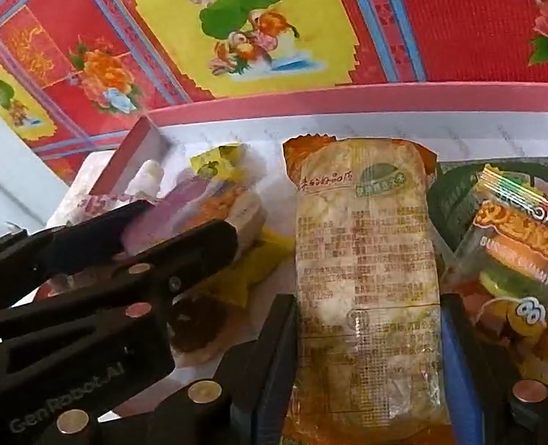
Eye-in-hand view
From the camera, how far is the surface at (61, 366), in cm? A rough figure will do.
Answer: approx. 9 cm
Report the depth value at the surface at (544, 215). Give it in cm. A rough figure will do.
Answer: approx. 12 cm
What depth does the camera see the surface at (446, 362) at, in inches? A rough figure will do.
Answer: approx. 4 in
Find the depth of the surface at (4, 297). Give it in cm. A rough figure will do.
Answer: approx. 16 cm
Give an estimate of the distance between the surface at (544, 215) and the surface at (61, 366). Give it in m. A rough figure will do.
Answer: approx. 0.14 m
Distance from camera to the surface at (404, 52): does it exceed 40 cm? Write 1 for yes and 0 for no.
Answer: 0
